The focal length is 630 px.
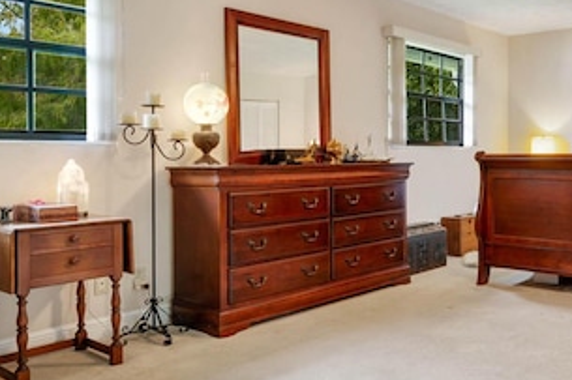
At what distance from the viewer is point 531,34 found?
23.6 ft

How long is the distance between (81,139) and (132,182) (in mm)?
373

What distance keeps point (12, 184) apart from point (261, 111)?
5.89 ft

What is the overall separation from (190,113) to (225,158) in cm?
45

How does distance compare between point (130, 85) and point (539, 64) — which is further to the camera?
point (539, 64)

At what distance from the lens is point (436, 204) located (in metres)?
6.37

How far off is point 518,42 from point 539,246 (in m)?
3.75

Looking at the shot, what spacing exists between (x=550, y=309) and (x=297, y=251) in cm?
169

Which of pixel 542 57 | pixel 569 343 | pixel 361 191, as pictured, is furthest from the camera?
pixel 542 57

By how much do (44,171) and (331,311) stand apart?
191cm

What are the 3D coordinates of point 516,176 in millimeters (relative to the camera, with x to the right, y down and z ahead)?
(1735, -99, 4567)

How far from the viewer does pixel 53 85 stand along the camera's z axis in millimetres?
3704

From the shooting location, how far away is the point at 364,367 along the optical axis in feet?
9.91

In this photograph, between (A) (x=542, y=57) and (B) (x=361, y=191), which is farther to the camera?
(A) (x=542, y=57)

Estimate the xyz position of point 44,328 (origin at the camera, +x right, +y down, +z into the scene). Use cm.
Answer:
(-126, 73, 356)

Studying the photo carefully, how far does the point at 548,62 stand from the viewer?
7076 millimetres

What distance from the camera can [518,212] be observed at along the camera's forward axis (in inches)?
180

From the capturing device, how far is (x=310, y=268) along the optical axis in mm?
4191

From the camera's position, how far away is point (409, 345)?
3.33m

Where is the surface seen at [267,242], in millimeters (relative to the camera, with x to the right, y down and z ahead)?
(-100, 318, 3927)

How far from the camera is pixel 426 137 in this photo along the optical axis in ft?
20.8

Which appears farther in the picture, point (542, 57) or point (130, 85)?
point (542, 57)

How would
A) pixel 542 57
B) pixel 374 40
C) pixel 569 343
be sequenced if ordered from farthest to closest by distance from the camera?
pixel 542 57
pixel 374 40
pixel 569 343
